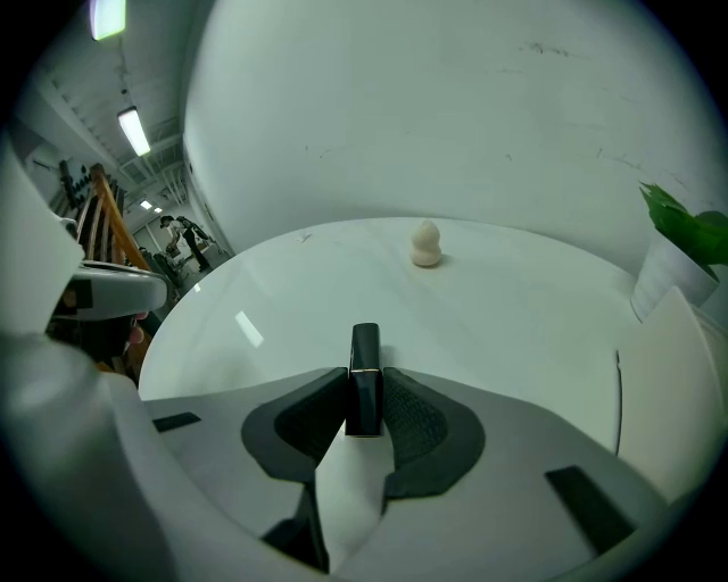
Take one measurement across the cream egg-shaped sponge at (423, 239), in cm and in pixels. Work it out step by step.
Actual size ≈ 5.6 cm
Edges: (422, 222), (427, 267)
Size in the image = √((427 - 422)² + (267 - 222)²) = 45 px
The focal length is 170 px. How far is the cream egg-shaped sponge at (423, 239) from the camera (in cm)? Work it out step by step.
Depth = focal length · actual size / size in the image = 170 · 5.6 / 45 = 21.2 cm
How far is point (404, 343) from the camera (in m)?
0.140
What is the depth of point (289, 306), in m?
0.210
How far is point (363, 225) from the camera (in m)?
0.374
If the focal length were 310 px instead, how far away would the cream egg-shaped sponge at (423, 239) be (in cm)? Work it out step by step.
Depth = focal length · actual size / size in the image = 310 · 5.6 / 45 = 38.6 cm
